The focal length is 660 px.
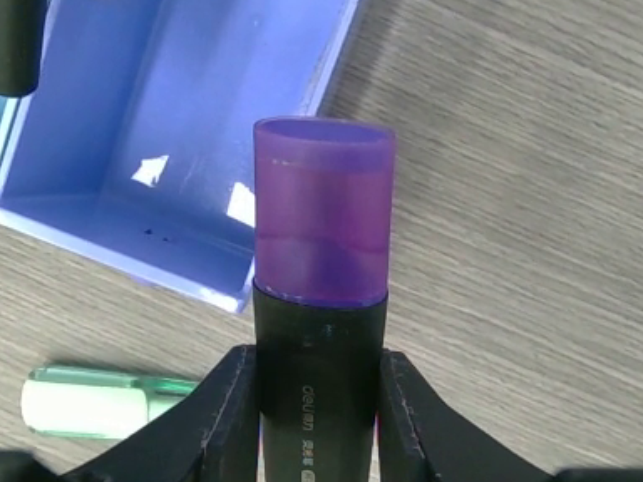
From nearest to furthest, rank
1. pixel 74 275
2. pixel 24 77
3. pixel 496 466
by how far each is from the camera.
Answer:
pixel 496 466 → pixel 24 77 → pixel 74 275

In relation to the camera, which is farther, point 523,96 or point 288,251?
point 523,96

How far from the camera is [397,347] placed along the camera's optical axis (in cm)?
24.7

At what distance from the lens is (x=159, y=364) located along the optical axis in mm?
254

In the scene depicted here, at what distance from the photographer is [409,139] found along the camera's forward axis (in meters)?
0.241

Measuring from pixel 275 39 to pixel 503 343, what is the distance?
0.457 ft

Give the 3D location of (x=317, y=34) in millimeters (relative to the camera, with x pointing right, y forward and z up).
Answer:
(-1, 237, 73)

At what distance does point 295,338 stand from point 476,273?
0.133 meters

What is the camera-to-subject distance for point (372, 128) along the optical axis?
12.1 cm

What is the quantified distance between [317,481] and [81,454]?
0.157 metres

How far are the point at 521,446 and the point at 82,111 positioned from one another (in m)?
0.196

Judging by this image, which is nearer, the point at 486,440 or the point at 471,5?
the point at 486,440

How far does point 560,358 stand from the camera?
9.54 inches

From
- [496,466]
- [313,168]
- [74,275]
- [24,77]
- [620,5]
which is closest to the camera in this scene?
[496,466]

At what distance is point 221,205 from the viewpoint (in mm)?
245

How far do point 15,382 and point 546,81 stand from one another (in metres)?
0.233

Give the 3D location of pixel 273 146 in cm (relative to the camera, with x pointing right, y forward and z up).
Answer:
(-0.8, 11.5, 1.6)

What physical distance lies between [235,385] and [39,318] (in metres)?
0.171

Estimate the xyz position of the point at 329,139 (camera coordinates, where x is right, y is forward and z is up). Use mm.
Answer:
(1, 113, 17)

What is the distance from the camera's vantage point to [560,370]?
24.3cm

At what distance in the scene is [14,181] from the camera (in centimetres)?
18.1

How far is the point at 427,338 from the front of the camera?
246 mm

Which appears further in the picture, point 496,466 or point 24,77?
point 24,77
